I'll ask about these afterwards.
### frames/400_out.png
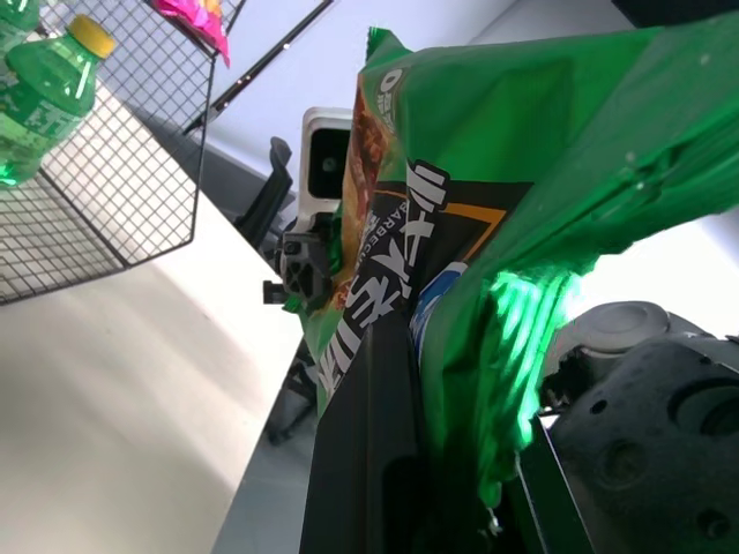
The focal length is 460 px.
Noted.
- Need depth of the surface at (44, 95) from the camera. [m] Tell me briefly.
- It's about 0.319m away.
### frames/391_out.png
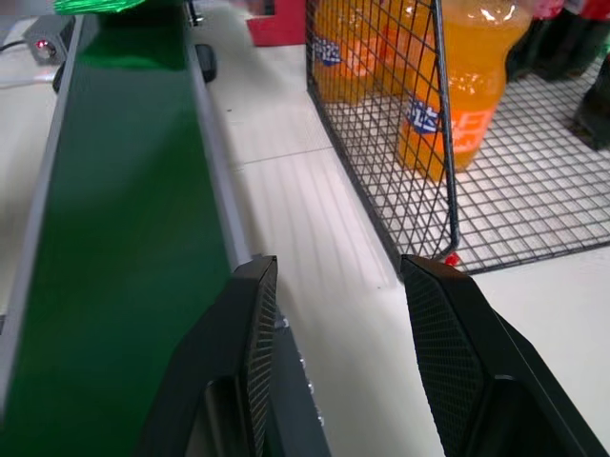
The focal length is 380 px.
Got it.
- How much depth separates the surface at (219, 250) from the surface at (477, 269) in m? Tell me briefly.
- 0.082m more distance.
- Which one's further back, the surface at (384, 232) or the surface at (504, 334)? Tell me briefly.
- The surface at (384, 232) is further.
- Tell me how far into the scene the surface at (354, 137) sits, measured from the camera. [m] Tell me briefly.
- It's 0.334m away.
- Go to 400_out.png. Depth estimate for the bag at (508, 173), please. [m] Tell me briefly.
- It's about 0.075m away.
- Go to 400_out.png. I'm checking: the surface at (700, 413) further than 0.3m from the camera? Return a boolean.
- False
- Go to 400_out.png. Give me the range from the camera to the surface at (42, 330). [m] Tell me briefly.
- Roughly 0.317m from the viewpoint.
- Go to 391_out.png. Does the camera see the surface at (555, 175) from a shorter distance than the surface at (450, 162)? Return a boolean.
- False
